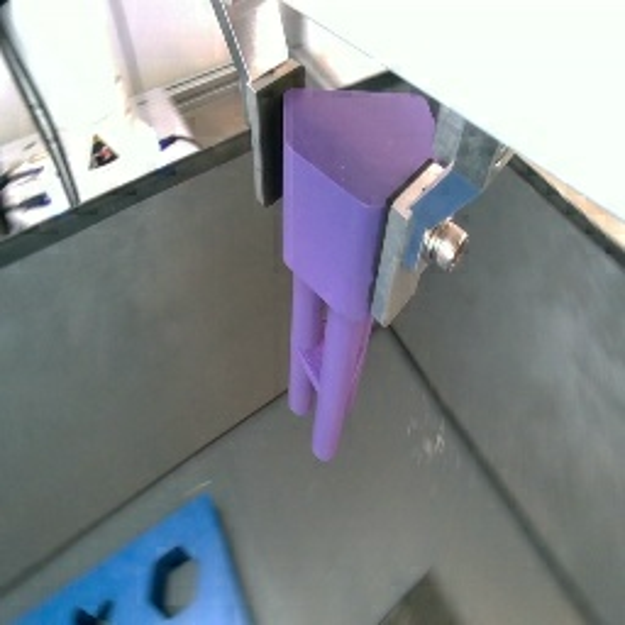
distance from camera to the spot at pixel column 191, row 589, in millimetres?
364 millimetres.
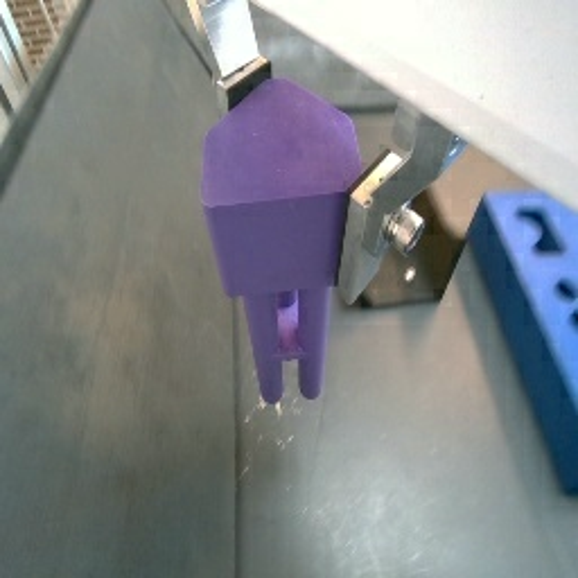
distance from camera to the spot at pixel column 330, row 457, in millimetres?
302 millimetres.
